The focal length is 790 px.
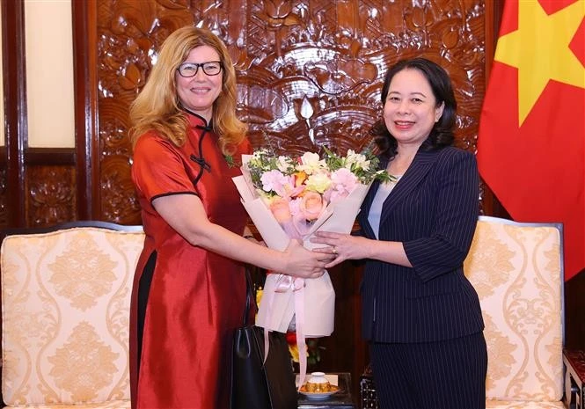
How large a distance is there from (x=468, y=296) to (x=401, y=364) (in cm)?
26

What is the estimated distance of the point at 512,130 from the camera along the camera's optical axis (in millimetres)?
3314

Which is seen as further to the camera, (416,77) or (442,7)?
(442,7)

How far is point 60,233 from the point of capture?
2771mm

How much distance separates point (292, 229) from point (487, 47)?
5.97ft

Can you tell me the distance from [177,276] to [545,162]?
1828 mm

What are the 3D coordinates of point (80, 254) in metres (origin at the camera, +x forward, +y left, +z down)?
(2.76, 0.74, 0.17)

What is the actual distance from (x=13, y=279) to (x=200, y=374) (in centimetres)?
96

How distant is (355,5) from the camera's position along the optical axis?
3.53m

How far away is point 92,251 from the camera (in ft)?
9.05

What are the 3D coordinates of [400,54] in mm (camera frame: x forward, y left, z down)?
(3537, -483, -668)

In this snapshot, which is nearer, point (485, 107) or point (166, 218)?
point (166, 218)

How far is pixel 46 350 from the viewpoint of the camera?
2.72 metres

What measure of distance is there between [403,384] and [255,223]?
0.61m

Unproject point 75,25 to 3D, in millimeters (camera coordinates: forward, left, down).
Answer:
(3559, 976, -802)

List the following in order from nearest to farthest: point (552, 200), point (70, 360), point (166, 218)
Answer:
point (166, 218)
point (70, 360)
point (552, 200)

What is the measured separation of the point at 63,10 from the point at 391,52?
1.50 m

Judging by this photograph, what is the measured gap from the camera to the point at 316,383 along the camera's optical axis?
8.67 ft

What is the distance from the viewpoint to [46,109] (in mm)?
3639

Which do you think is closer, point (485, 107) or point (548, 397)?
point (548, 397)

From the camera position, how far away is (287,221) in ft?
6.83

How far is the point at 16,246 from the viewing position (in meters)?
2.73

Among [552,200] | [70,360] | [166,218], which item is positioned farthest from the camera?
[552,200]
